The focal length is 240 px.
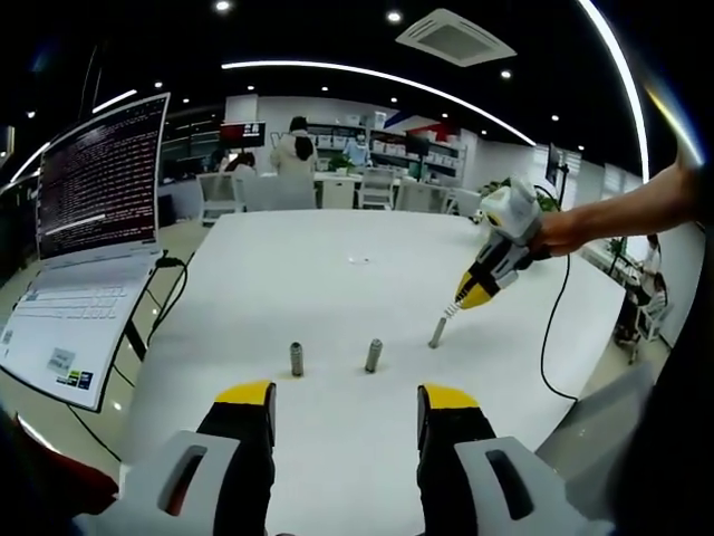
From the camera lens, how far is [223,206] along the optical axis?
6.981 feet

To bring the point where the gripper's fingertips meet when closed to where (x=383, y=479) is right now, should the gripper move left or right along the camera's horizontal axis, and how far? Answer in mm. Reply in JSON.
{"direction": "right", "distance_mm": 30}

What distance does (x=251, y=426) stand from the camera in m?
0.062

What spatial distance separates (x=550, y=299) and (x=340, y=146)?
5.524 metres

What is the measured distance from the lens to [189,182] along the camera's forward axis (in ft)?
10.975

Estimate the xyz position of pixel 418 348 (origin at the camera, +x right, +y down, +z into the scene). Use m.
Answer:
(0.111, 0.115, 0.364)

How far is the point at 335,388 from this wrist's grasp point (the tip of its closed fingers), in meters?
0.195

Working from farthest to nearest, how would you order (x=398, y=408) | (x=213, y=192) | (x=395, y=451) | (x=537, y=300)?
(x=213, y=192)
(x=537, y=300)
(x=398, y=408)
(x=395, y=451)

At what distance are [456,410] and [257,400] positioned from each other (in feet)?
0.259

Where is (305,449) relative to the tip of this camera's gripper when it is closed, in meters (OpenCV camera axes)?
(-0.054, 0.128, 0.090)

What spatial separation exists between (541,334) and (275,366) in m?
0.554

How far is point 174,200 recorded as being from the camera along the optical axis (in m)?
3.238

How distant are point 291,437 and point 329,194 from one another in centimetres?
300.0

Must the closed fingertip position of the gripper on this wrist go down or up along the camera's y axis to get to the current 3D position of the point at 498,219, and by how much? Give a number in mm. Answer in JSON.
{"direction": "up", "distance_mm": 134}

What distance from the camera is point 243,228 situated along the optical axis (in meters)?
0.821

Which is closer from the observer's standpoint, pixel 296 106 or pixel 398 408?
pixel 398 408

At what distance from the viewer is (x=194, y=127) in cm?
396.4

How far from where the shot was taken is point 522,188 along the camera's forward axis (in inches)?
8.41

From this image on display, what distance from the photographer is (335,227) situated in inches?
35.16

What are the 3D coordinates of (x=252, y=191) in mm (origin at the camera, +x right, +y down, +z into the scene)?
(-519, -459, 1109)

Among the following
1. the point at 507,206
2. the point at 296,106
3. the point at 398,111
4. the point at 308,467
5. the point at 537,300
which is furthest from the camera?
the point at 398,111

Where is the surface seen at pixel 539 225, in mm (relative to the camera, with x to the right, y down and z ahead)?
(250, -71, 234)

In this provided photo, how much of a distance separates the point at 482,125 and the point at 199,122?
7.709 meters

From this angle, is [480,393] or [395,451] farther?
[480,393]

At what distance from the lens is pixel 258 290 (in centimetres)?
47.1

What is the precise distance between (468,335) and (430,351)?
9.9cm

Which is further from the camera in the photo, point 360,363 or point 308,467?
point 360,363
